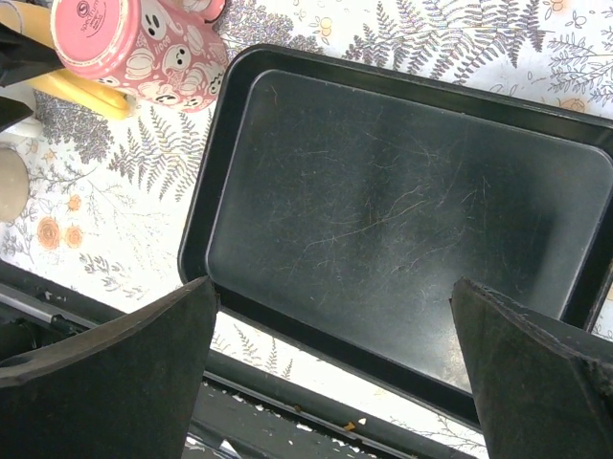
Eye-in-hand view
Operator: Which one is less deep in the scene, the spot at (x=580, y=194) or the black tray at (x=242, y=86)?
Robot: The spot at (x=580, y=194).
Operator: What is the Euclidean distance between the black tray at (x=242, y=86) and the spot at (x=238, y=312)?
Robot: 20.8 centimetres.
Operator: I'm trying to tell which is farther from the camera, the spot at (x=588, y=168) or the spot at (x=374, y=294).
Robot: The spot at (x=374, y=294).
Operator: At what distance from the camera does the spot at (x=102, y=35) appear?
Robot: 31.3 centimetres.
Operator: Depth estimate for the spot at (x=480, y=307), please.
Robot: 11.5 centimetres.
